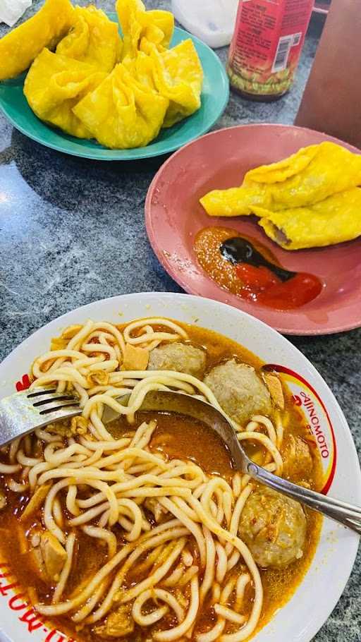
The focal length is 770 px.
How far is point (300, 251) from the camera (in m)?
0.491
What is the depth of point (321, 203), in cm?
49.5
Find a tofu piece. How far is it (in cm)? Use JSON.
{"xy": [52, 554], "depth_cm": 32.8}
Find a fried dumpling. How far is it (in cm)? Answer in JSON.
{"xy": [122, 111], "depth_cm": 50.0}
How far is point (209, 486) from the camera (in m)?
0.358
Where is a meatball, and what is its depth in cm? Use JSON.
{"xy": [273, 528], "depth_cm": 34.0}
